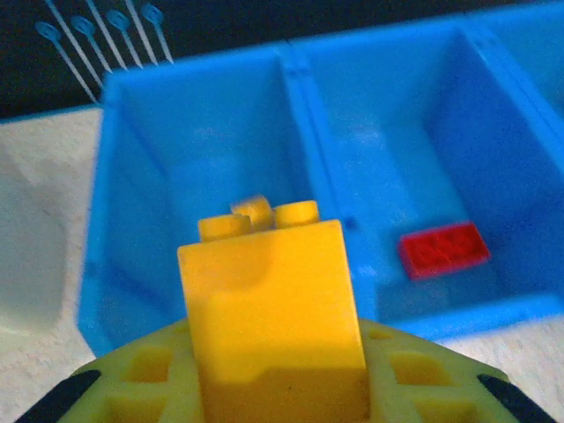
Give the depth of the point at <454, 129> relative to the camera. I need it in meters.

0.319 meters

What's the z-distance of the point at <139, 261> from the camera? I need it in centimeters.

25.0 centimeters

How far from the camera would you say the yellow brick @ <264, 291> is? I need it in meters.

0.064 meters

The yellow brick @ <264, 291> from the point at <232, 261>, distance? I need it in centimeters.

0.8 centimeters

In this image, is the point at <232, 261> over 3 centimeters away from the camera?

yes

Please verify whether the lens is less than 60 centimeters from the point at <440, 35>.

yes

